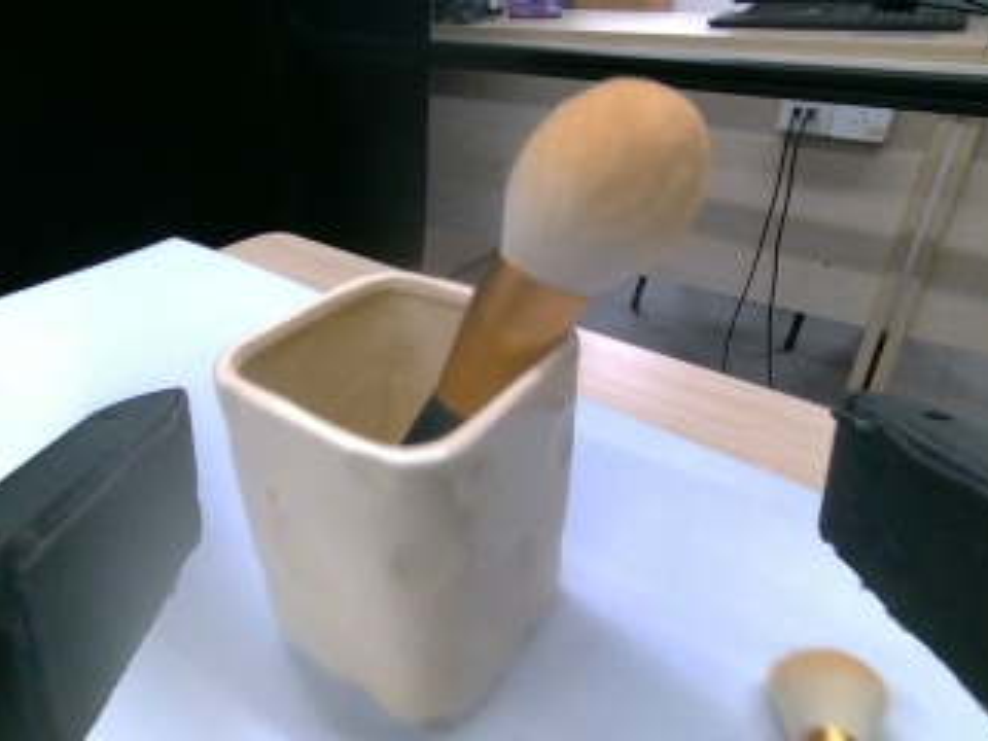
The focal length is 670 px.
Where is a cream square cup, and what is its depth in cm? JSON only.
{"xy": [402, 532], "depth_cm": 15.3}
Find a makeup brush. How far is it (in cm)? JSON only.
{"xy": [825, 686], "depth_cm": 18.6}
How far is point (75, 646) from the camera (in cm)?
6.4
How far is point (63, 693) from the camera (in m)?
0.062
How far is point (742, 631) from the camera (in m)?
0.229
